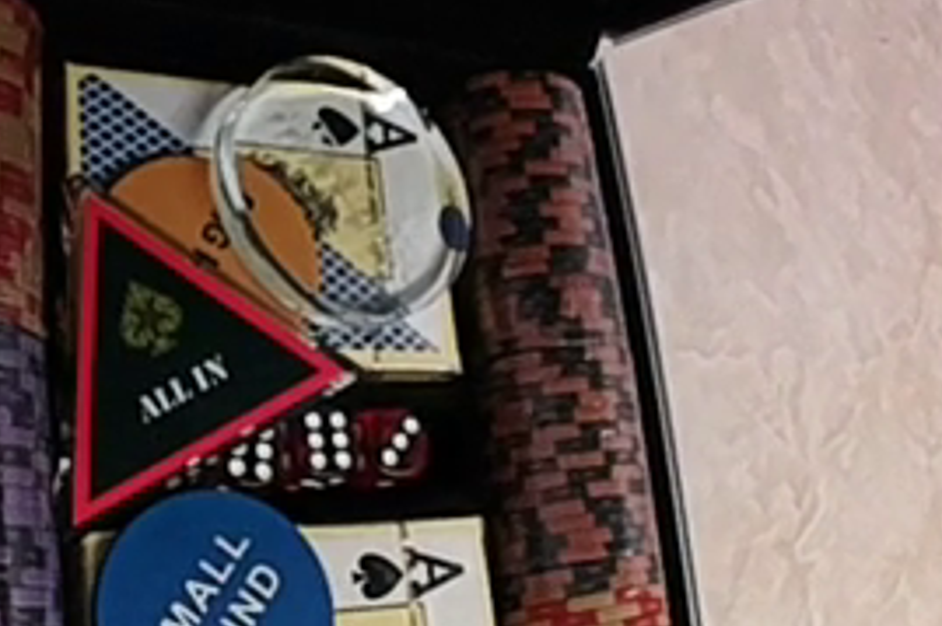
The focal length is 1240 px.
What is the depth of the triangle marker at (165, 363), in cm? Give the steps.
Actual size ≈ 5.3 cm
Opposite edges: (77, 204), (215, 452)
Size in pixels = √((215 - 77)² + (452 - 204)²) = 284 px
Distance from the camera = focal length × actual size / size in pixels = 1240 × 5.3 / 284 = 23.1 cm
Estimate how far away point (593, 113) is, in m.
0.315
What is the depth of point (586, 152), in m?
0.292
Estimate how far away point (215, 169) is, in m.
0.254
